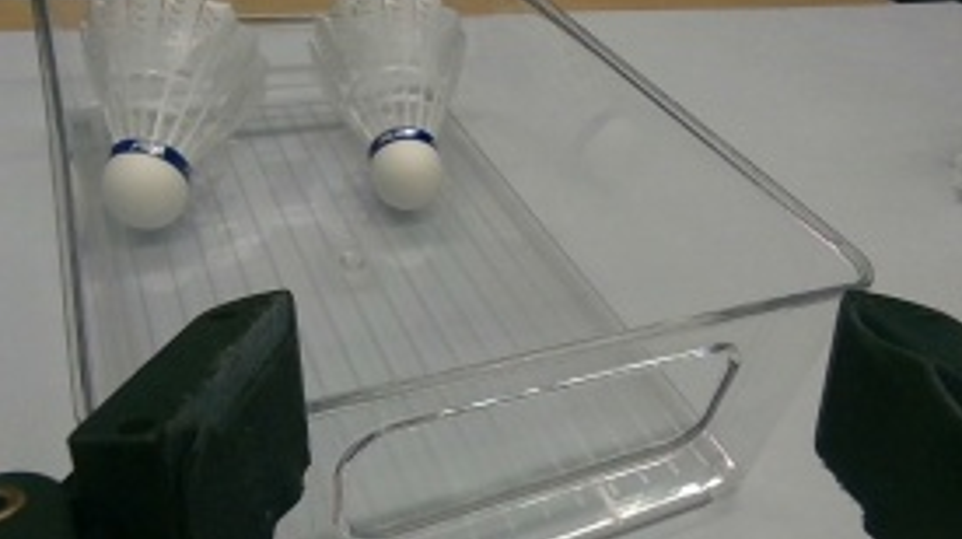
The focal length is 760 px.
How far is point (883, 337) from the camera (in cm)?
9.2
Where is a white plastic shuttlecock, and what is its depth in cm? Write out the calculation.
Location: (173, 57)
Endpoints: (105, 109), (258, 89)
Apparent size = sqrt((258 - 105)**2 + (109 - 89)**2) = 154 px
True size ~ 5.5 cm
Depth = focal length * true size / apparent size = 760 * 5.5 / 154 = 27.1 cm
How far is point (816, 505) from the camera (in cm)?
21.7
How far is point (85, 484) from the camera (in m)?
0.071
